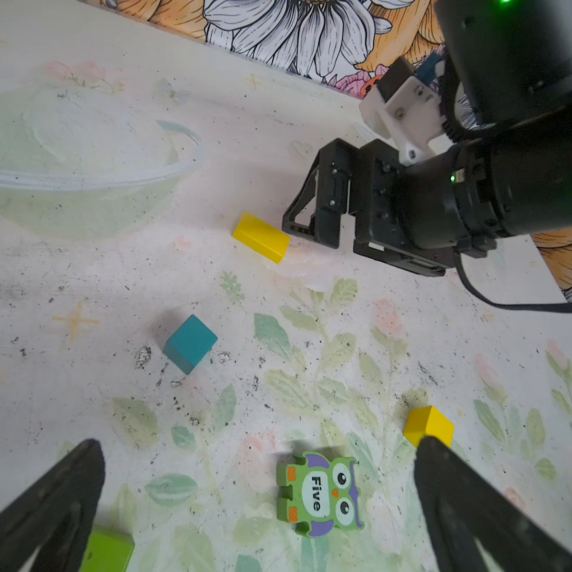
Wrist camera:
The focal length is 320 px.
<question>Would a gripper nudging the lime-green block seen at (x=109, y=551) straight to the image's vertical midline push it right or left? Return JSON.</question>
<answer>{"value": "right"}</answer>
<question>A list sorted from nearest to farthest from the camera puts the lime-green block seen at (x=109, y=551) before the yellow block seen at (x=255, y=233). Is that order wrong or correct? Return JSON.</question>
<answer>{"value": "correct"}</answer>
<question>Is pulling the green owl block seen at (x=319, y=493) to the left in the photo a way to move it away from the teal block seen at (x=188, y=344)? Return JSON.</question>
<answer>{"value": "no"}</answer>
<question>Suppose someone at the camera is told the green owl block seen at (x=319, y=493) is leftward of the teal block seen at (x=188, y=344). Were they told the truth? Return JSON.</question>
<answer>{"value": "no"}</answer>
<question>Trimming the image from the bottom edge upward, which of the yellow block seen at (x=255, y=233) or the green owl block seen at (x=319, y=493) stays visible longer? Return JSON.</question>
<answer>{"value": "the yellow block"}</answer>
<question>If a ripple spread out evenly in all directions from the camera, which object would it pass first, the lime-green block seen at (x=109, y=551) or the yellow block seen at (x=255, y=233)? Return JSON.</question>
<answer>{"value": "the lime-green block"}</answer>
